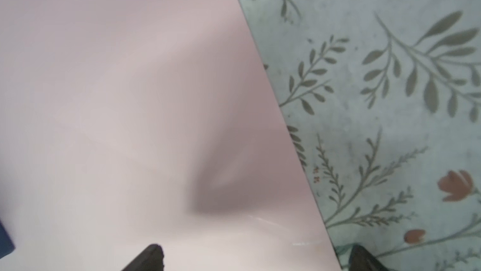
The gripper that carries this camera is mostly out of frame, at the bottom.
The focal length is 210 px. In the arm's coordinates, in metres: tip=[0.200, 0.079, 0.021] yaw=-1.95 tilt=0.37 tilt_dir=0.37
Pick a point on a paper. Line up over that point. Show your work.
Paper: at (121, 133)
Spot straight below the gripper: (264, 238)
Offset right in the image ~ -0.079 m
Offset up in the image ~ 0.047 m
Image right, in the arm's axes = (cos(yaw), sin(yaw)) = (cos(-1.95), sin(-1.95)) = (-0.370, -0.929)
Image up, in the arm's axes = (-sin(yaw), cos(yaw)) = (0.929, -0.370)
Move = offset right * image right + offset up * image up = -0.079 * (-0.370, -0.929) + 0.047 * (0.929, -0.370) = (0.073, 0.056) m
Goal = tip + move = (0.200, 0.079) + (0.073, 0.056) = (0.273, 0.135) m
Length of the move = sqrt(0.073**2 + 0.056**2) = 0.092 m
Lined up to begin with (within 0.02 m)? 0.092 >= 0.02, so no
